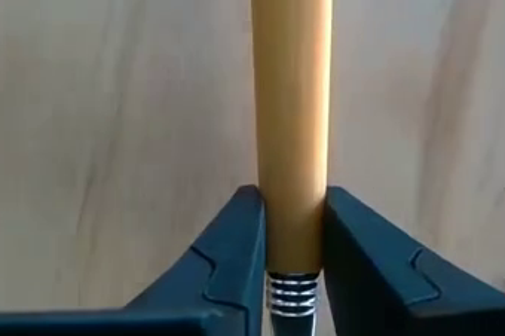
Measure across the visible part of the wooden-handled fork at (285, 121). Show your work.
Actual size ~ 1.6 cm
Opposite edges: (256, 121), (327, 121)
Apparent size = 327 - 256 = 71 px
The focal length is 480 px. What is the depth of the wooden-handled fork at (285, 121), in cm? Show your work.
Depth = focal length * actual size / apparent size = 480 * 1.6 / 71 = 10.8 cm
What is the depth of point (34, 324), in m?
0.035
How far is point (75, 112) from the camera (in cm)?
11.8
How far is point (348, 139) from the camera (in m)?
0.125
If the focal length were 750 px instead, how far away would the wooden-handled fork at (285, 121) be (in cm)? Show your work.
Depth = focal length * actual size / apparent size = 750 * 1.6 / 71 = 16.9 cm
